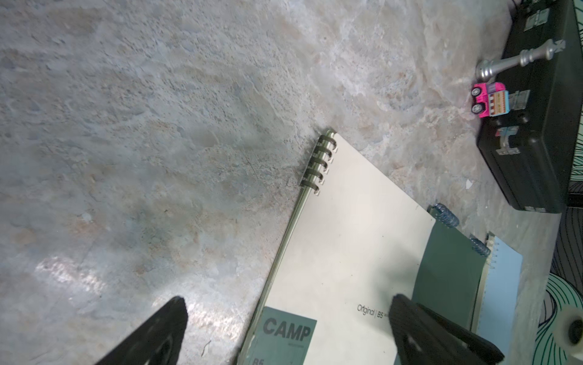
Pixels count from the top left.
If I nudge the beige CAMP notebook closer to the pink toy car, which way does it travel in the photo, right or left?
a) right
b) left
a
If the wrist camera were rolled a half turn about its viewing axis before the shot, which side of the beige CAMP notebook would the pink toy car appear on, left or right?
a) left
b) right
a
Treated as a south-up map, would the beige CAMP notebook lie to the north of the pink toy car?
a) no
b) yes
b
Treating the image as a 2D array with row 0 at the bottom, is the beige CAMP notebook in a lower-numbered row than the pink toy car?
a) no
b) yes
b
